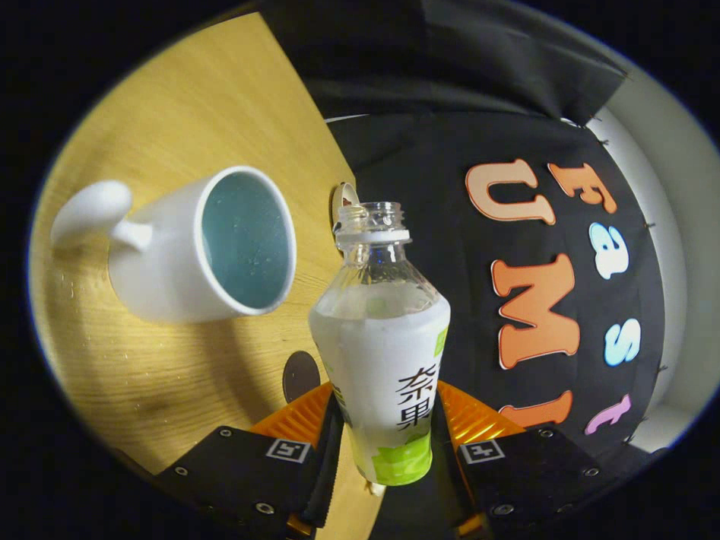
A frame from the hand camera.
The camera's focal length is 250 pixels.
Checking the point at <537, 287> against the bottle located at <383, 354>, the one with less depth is the bottle located at <383, 354>.
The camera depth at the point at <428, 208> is 75.1 cm.
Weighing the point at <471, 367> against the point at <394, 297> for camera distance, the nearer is the point at <394, 297>.
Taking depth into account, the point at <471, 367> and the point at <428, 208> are 57.1 cm apart.
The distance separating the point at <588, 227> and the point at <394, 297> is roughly 102.4 cm.
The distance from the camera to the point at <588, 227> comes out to 63.1 cm.
